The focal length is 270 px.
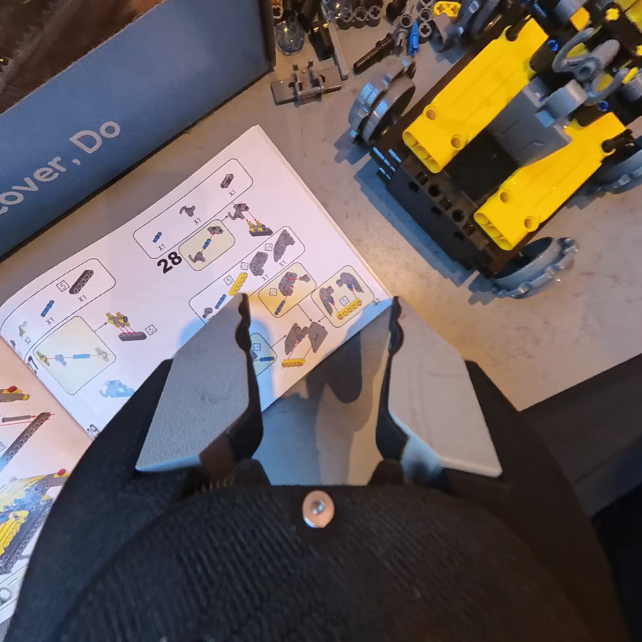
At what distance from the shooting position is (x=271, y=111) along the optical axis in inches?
5.93

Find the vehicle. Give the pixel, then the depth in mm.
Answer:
(486, 167), 125 mm

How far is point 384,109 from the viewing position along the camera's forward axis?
122 mm

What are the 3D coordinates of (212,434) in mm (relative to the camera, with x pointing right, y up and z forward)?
(-27, -28, 66)

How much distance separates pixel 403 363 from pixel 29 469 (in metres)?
0.191

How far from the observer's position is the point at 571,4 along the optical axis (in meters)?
0.118

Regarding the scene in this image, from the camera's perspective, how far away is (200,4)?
10.2 centimetres

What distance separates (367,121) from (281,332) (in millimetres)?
115

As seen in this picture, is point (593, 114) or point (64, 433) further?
point (64, 433)

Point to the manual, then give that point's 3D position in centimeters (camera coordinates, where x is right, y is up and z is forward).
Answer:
[194, 264], at (-7.1, 3.2, 15.1)

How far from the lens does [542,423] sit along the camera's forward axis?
0.240 metres

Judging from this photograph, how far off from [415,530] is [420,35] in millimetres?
222

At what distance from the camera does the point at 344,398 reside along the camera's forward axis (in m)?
0.160

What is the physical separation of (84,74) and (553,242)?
0.205m

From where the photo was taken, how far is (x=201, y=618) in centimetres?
3.8

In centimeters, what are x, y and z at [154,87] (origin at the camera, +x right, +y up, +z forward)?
(-7.2, 10.2, 11.7)

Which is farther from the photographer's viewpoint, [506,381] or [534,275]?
[506,381]

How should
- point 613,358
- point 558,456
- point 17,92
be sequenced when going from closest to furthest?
1. point 17,92
2. point 613,358
3. point 558,456

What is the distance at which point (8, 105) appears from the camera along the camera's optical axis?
0.305 ft
